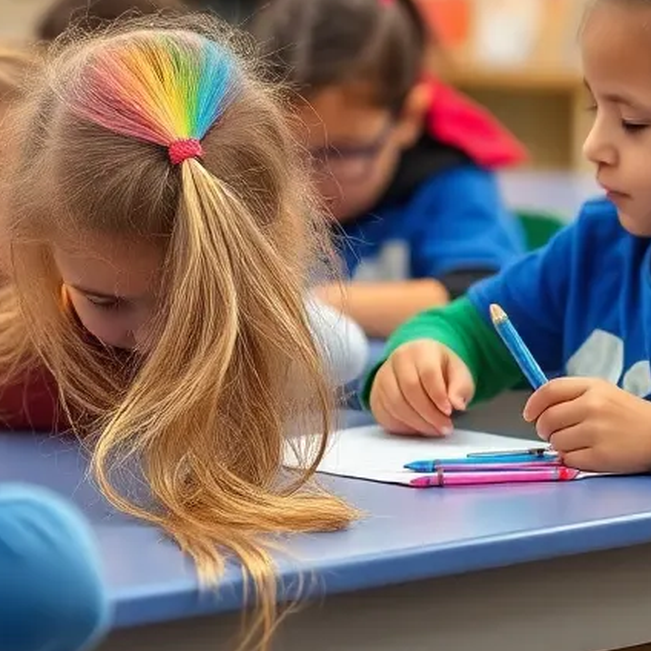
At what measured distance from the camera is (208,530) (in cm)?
170

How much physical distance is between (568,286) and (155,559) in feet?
2.55

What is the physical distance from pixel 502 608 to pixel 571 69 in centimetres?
428

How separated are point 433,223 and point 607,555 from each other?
139 cm

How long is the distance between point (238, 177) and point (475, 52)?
442cm

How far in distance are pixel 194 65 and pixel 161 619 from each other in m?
0.51

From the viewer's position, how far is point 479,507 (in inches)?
72.6

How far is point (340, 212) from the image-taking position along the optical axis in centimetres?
314

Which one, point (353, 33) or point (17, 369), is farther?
point (353, 33)

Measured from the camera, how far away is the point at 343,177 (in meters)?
3.09

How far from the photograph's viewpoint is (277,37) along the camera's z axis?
3.15m

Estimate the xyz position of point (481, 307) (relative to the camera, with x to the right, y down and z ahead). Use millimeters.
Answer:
(138, -16, 2334)

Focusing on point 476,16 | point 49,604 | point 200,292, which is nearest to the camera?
point 49,604

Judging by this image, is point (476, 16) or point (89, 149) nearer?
point (89, 149)

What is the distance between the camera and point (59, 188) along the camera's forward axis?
188 cm

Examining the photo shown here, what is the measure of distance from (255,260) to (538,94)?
14.7ft

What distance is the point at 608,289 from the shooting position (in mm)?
2273

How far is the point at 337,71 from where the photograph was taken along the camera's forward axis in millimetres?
3085

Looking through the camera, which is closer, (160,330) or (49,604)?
(49,604)

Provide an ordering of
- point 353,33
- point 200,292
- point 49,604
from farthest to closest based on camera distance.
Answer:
point 353,33 → point 200,292 → point 49,604

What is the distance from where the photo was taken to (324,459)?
6.61 feet

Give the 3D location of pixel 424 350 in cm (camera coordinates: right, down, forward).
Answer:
(8, 2, 221)

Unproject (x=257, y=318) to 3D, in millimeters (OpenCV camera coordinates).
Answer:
(-48, -5, 1848)
